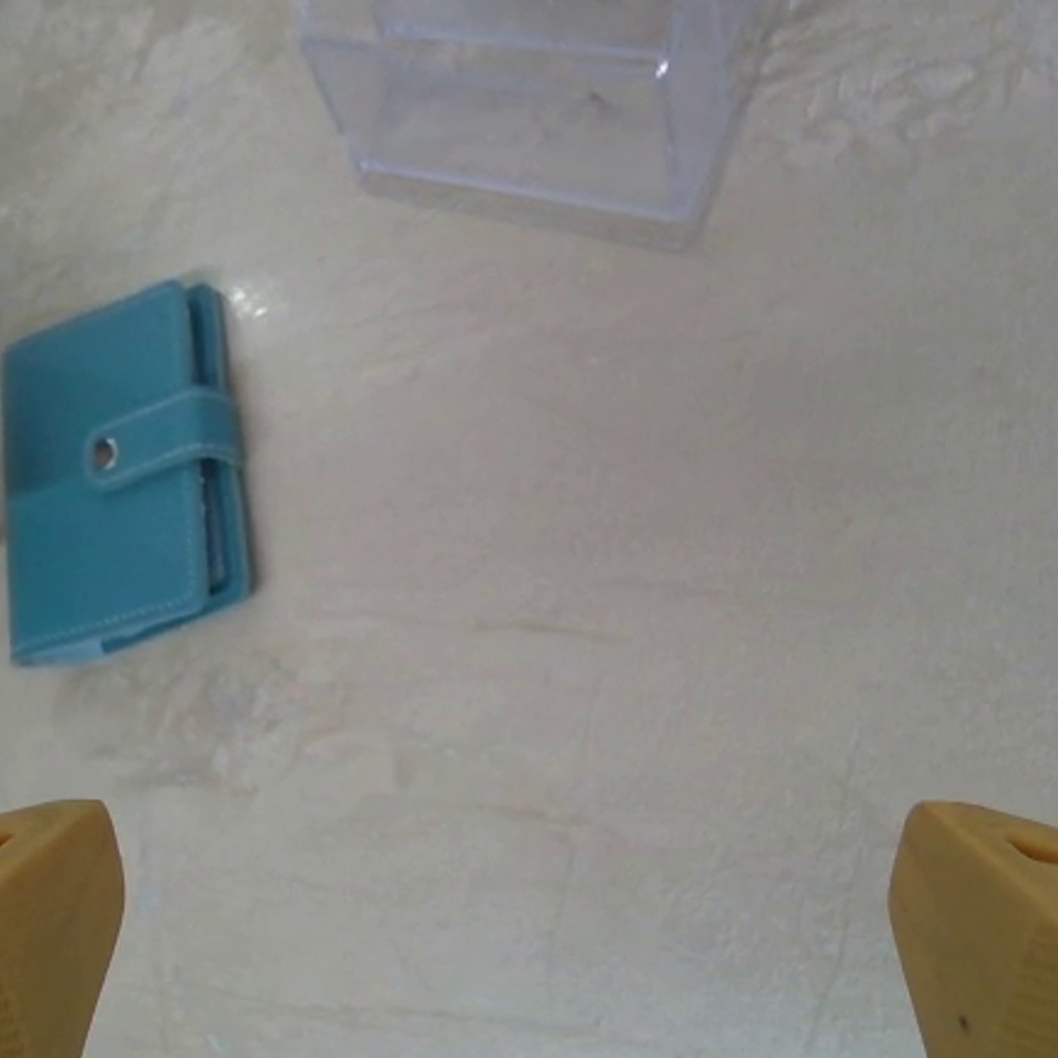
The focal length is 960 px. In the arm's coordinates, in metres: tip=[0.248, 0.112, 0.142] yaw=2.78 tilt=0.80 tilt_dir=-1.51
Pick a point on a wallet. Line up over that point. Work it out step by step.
Wallet: pixel (127, 530)
Spot straight below the gripper: (744, 790)
Offset right in the picture ≈ -0.163 m
Offset up in the picture ≈ 0.068 m
Picture right, in the arm's axes = (cos(yaw), sin(yaw)) = (cos(2.78), sin(2.78)) = (-0.935, 0.354)
Picture up, in the arm's axes = (-sin(yaw), cos(yaw)) = (-0.354, -0.935)
Move = offset right × picture right + offset up × picture up = -0.163 × (-0.935, 0.354) + 0.068 × (-0.354, -0.935) = (0.128, -0.121) m
Goal = tip + move = (0.248, 0.112) + (0.128, -0.121) = (0.376, -0.009) m
Length of the move = √(0.128² + (-0.121)²) = 0.176 m
Lined up before the move (within 0.02 m)? 0.176 ≥ 0.02, so no
